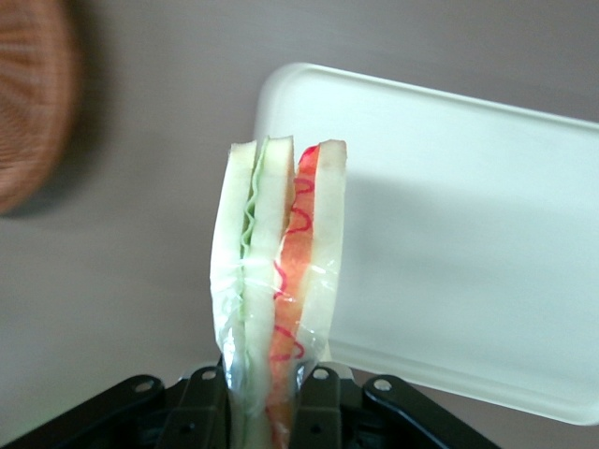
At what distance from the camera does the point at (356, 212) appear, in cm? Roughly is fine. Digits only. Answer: 32
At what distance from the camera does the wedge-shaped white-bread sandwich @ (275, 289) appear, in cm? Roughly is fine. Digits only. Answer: 11
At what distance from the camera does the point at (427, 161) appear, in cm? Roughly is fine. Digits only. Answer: 30
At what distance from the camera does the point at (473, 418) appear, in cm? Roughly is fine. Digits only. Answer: 37
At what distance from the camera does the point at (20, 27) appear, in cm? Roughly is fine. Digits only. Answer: 30
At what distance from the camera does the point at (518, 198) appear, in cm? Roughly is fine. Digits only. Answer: 30
